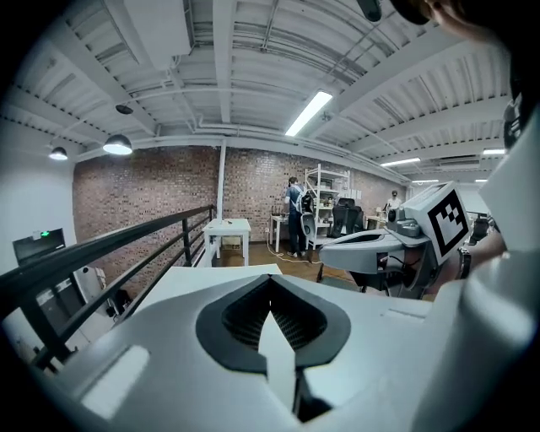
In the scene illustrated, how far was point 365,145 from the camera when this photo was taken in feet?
9.05

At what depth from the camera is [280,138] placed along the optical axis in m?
2.67

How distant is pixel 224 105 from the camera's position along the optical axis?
1676 mm

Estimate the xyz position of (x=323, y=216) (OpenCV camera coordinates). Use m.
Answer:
(1.481, 0.047, 3.371)

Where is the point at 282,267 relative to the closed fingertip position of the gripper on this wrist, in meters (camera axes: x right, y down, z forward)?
(0.200, 0.862, 1.974)

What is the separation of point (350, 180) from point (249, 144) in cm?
338.8

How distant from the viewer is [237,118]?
2.49 m

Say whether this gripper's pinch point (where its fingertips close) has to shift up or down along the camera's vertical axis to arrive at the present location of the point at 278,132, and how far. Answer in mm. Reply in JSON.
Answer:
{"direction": "up", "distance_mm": 1835}

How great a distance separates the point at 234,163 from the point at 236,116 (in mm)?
1087

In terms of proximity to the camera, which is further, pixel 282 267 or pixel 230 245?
pixel 230 245

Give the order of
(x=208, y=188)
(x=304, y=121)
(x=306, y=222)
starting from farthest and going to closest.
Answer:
(x=208, y=188) → (x=306, y=222) → (x=304, y=121)

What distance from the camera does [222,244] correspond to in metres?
2.70

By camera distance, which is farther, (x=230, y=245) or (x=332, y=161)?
(x=332, y=161)

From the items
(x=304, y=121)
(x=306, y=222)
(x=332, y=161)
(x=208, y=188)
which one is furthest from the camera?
(x=332, y=161)

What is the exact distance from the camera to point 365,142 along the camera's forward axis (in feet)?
8.95

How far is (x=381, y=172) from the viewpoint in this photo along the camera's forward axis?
4107mm

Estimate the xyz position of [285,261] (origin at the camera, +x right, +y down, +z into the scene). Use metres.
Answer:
(0.290, 0.887, 2.290)

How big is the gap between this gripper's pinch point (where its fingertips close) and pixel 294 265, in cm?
227.8

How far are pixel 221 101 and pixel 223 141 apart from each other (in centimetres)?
108.6

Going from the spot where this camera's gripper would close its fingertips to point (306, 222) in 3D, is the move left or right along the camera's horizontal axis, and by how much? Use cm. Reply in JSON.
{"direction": "right", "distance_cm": 66.6}

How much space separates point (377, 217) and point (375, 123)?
3.35m

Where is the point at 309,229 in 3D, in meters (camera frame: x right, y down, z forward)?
(0.727, 0.268, 2.299)

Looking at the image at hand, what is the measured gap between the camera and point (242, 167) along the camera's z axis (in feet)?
9.59

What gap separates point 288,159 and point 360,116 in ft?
6.47

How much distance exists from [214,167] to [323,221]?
2987 millimetres

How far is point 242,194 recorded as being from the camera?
298.7 centimetres
